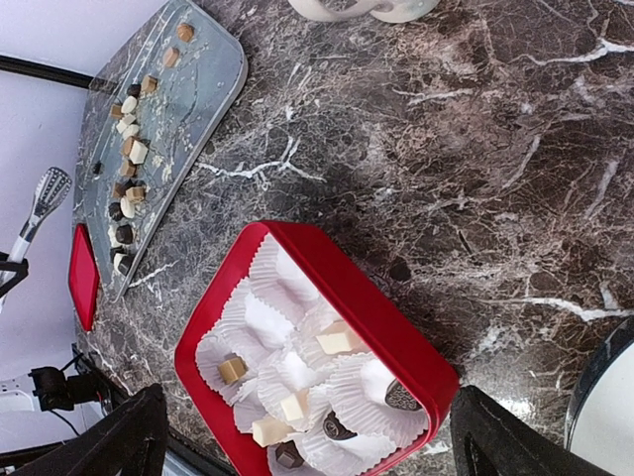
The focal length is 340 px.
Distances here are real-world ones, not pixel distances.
What's the spatial distance between the spot at <336, 156> and the spot at <16, 261>?
My estimate is 44.9 centimeters.
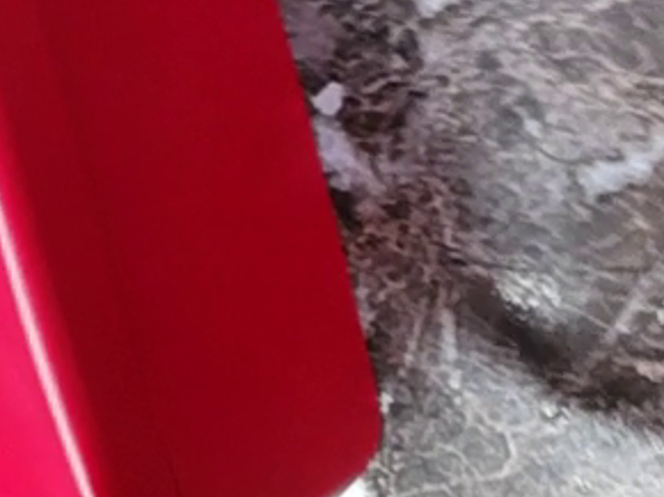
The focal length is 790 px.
What's the spatial distance between the spot at <227, 163> and the spot at <484, 104>?
My estimate is 4.0 centimeters.
